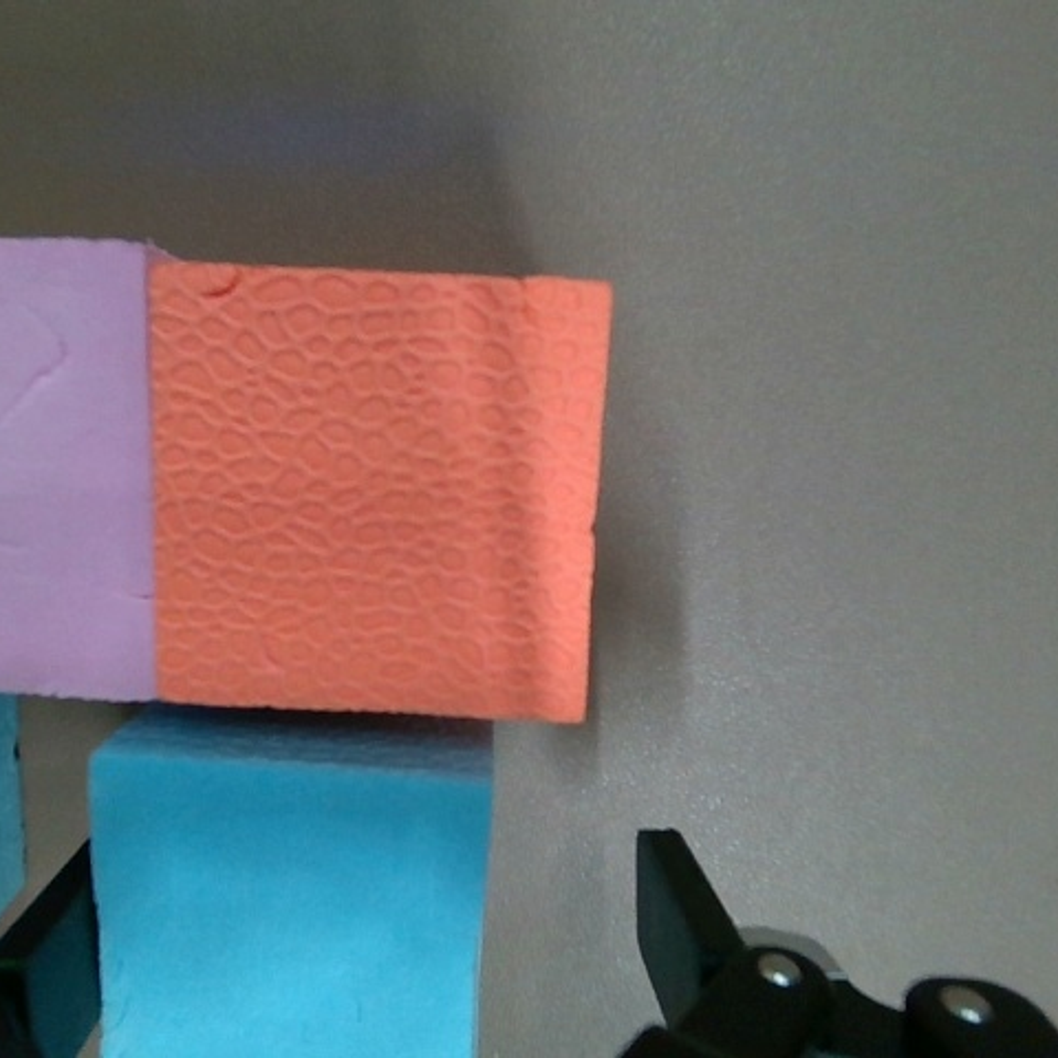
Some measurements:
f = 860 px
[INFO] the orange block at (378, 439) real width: 6 cm.
